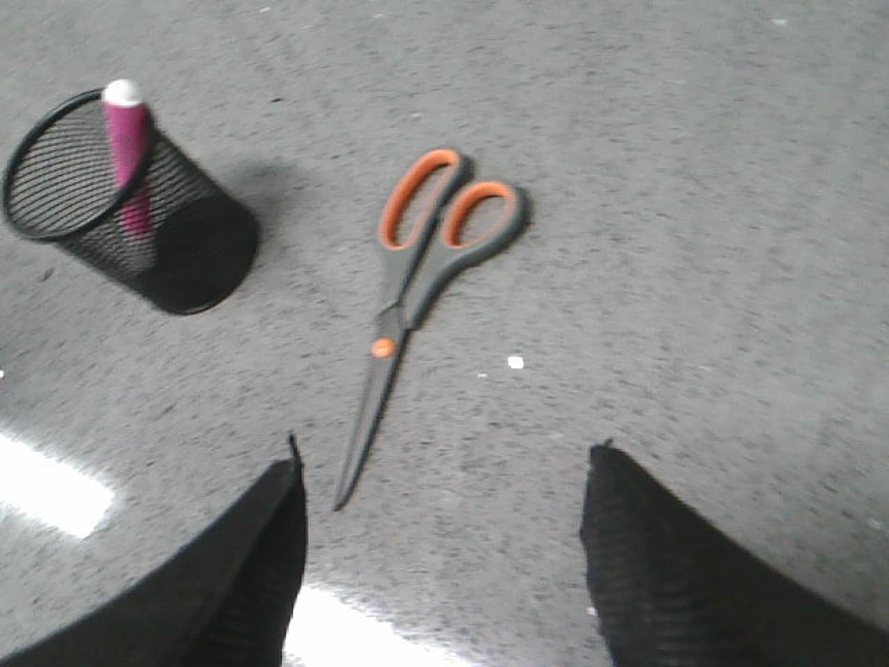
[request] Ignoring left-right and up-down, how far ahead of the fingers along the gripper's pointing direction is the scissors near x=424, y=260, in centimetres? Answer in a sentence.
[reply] Depth-wise, along the approach, the scissors near x=424, y=260 lies in front of the fingers by 24.1cm.
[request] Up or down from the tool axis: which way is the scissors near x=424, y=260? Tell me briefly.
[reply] You'd move down.
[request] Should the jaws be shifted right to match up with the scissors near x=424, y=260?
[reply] No.
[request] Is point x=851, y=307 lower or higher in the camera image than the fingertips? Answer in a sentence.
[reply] In the camera image, point x=851, y=307 appears higher than the fingertips.
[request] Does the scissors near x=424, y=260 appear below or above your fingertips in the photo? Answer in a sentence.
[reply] The scissors near x=424, y=260 appears above the fingertips in the photo.
